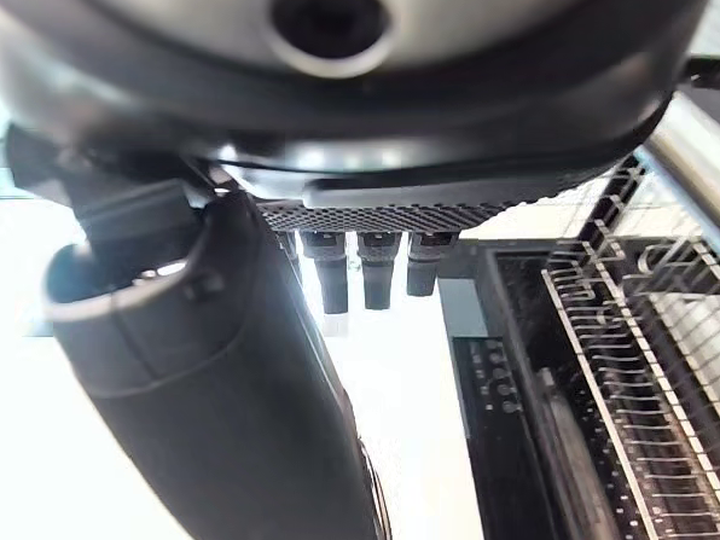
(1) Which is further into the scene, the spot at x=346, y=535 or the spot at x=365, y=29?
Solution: Seen from the camera, of the spot at x=346, y=535 and the spot at x=365, y=29 the further one is the spot at x=346, y=535.
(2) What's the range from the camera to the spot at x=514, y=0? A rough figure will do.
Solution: The spot at x=514, y=0 appears at a camera distance of 40 mm.
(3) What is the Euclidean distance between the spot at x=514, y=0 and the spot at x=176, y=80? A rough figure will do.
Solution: Straight-line distance, the spot at x=514, y=0 to the spot at x=176, y=80: 39 mm.
